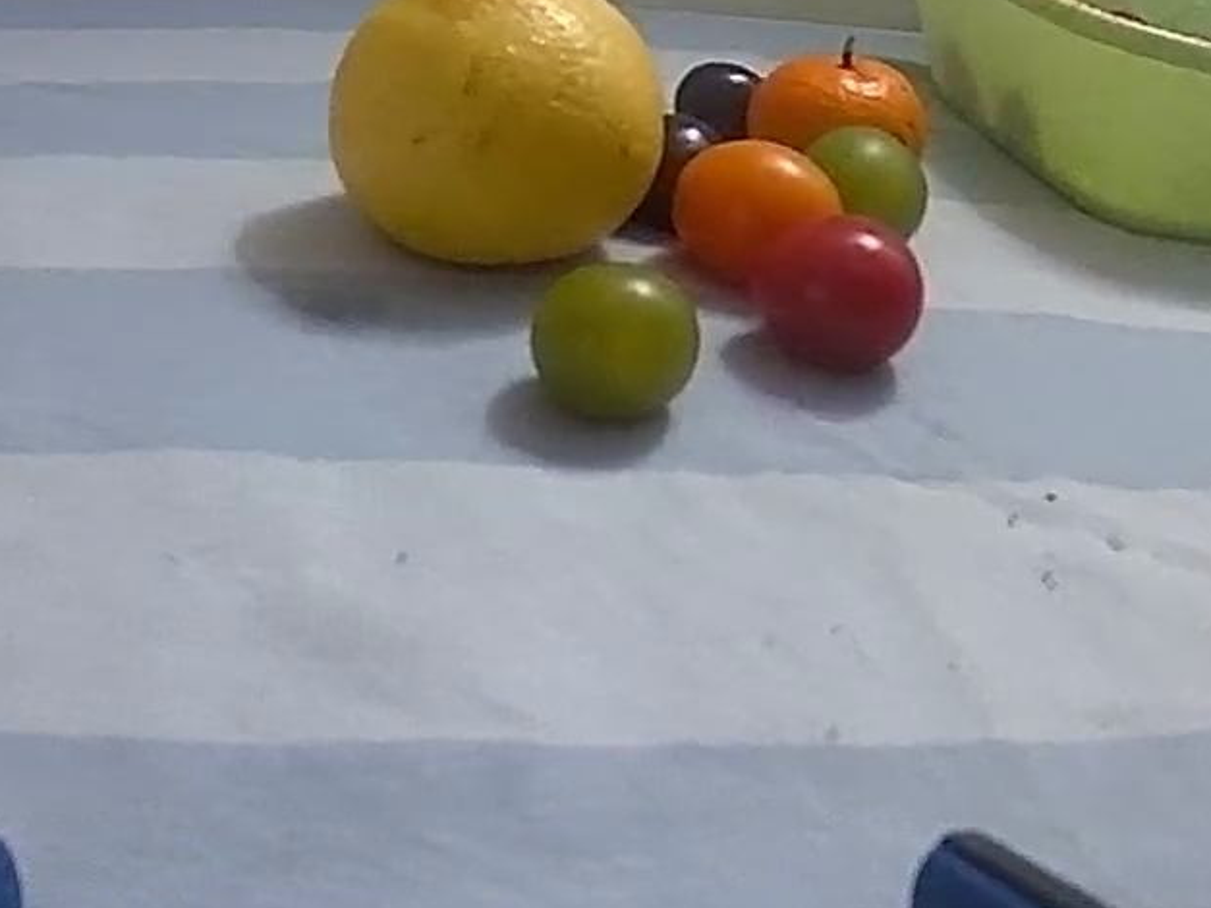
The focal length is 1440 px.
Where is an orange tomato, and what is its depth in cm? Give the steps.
Location: (750, 205)
Opposite edges: (680, 251), (804, 156)
Size in the image = √((804 - 680)² + (251 - 156)²) = 156 px
Real size ≈ 3.1 cm
Depth = focal length · real size / size in the image = 1440 · 3.1 / 156 = 28.6 cm
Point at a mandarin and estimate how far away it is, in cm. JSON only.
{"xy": [839, 95], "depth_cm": 30.4}
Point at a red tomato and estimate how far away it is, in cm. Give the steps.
Location: (839, 290)
Opposite edges: (776, 351), (903, 238)
Size in the image = √((903 - 776)² + (351 - 238)²) = 170 px
Real size ≈ 3.1 cm
Depth = focal length · real size / size in the image = 1440 · 3.1 / 170 = 26.3 cm
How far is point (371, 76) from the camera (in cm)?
25.9
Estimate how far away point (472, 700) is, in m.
0.18
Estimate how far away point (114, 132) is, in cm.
32.8
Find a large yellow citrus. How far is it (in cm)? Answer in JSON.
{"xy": [493, 107], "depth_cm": 24.9}
